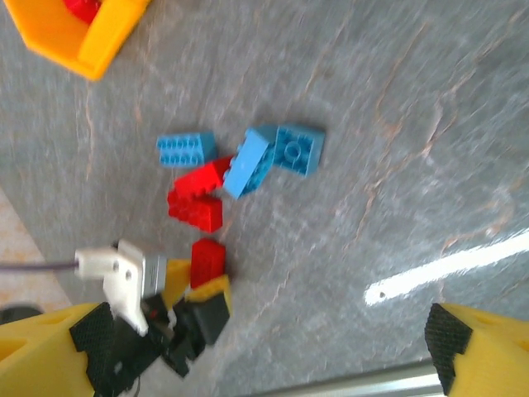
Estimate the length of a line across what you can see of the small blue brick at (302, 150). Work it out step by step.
Real size ≈ 3.6 cm
Edges: (276, 143), (320, 155)
Size in pixels = √((320 − 276)² + (155 − 143)²) = 46 px
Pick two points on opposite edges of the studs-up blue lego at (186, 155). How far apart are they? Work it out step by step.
Real size ≈ 3.2 cm
Edges: (185, 134), (188, 167)
Size in pixels = √((188 − 185)² + (167 − 134)²) = 33 px
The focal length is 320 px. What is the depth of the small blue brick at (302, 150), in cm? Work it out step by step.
Distance = focal length × real size / size in pixels = 320 × 3.6 / 46 = 25.0 cm
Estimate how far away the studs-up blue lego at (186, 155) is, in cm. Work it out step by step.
Distance = focal length × real size / size in pixels = 320 × 3.2 / 33 = 31.0 cm
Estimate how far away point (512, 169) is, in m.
0.193
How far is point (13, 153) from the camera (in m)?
0.635
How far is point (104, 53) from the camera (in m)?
0.326
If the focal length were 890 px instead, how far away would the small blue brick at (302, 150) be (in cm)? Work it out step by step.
Distance = focal length × real size / size in pixels = 890 × 3.6 / 46 = 69.7 cm
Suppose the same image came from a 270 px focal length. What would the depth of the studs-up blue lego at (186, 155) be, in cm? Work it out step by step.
Distance = focal length × real size / size in pixels = 270 × 3.2 / 33 = 26.2 cm
